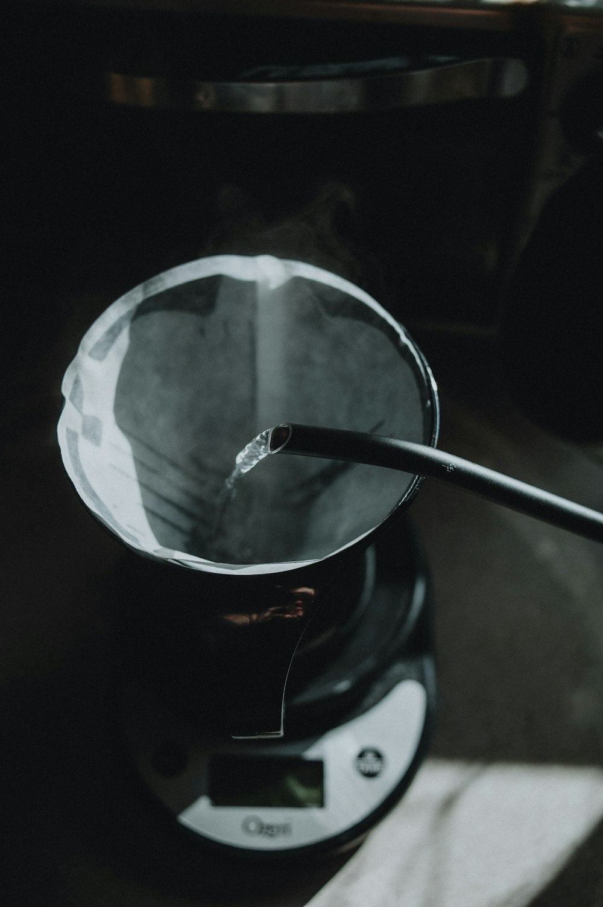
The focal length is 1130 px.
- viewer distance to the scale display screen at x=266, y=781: 47 cm
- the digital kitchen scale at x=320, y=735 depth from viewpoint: 48 cm
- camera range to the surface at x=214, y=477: 49 cm
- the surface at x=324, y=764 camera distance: 47 cm
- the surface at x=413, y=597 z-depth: 50 cm
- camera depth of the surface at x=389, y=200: 52 cm
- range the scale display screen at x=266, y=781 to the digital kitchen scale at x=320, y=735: 3 cm
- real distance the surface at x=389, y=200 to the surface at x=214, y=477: 15 cm
